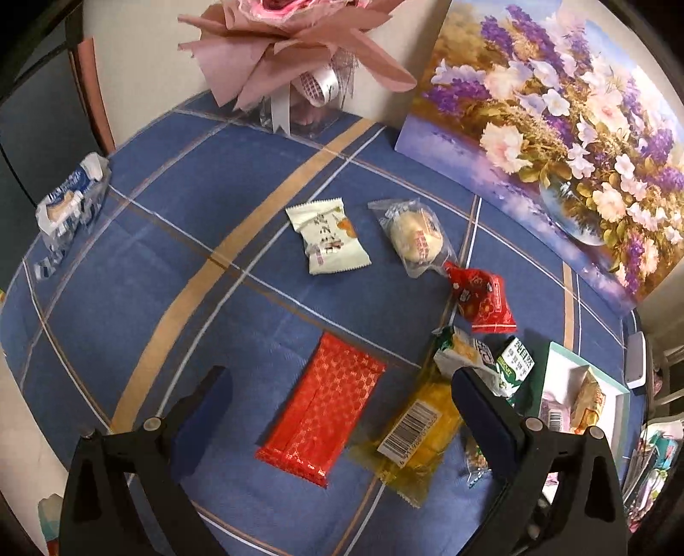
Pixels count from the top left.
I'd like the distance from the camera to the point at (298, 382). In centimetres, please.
20.9 centimetres.

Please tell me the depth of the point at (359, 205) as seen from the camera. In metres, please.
0.304 metres.

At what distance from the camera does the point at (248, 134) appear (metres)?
0.350 metres.

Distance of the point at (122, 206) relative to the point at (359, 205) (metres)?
0.334 metres.

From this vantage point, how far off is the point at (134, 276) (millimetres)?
223 millimetres.

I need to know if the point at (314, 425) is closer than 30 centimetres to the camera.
Yes.

